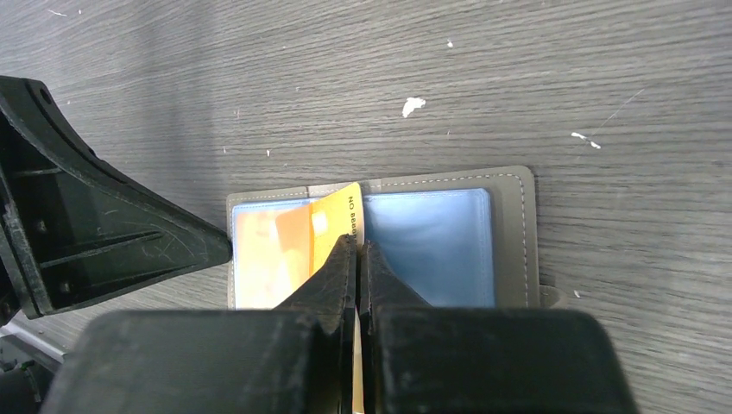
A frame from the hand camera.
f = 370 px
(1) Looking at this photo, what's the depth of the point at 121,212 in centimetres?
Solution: From the viewpoint of this photo, the point at 121,212 is 17.1 cm away.
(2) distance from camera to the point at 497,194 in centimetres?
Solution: Measured from the camera, the point at 497,194 is 13.7 cm away.
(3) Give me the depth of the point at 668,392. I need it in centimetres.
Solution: The point at 668,392 is at a depth of 11.4 cm.
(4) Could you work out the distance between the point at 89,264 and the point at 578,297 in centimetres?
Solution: Straight-line distance, the point at 89,264 to the point at 578,297: 20.7 cm.
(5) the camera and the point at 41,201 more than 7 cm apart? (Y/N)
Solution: Y
